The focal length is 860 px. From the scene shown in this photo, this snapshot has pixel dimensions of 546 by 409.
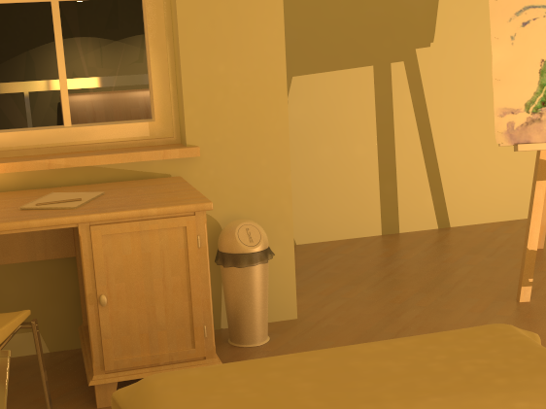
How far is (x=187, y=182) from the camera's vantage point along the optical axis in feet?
12.3

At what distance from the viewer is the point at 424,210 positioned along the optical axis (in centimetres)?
562

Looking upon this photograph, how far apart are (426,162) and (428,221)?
1.29 feet

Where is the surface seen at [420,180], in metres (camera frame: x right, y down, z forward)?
(0.95, -0.15, 5.58)

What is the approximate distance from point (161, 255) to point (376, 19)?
2.80 meters

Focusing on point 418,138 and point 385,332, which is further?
point 418,138

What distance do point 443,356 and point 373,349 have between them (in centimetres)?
19

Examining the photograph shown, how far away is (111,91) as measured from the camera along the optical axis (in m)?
3.74

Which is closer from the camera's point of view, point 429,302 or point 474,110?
point 429,302

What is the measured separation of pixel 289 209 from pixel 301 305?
1.83 ft

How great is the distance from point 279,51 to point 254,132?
1.20 ft

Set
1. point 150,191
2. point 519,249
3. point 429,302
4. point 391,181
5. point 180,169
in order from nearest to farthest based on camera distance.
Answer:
1. point 150,191
2. point 180,169
3. point 429,302
4. point 519,249
5. point 391,181

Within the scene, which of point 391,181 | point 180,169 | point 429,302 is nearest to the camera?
point 180,169

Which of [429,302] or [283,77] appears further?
[429,302]

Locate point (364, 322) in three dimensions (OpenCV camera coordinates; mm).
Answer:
(416, 534, 3891)

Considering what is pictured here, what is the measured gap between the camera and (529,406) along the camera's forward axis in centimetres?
195

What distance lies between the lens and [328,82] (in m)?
5.30

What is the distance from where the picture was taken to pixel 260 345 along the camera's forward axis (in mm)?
3657

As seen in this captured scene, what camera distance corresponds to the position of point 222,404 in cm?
204

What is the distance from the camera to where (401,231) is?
5.60 m

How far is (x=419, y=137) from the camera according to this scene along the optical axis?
5523mm

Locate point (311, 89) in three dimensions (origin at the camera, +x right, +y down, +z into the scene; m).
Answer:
(0.23, -0.69, 5.28)

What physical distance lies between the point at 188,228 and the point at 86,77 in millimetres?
1024
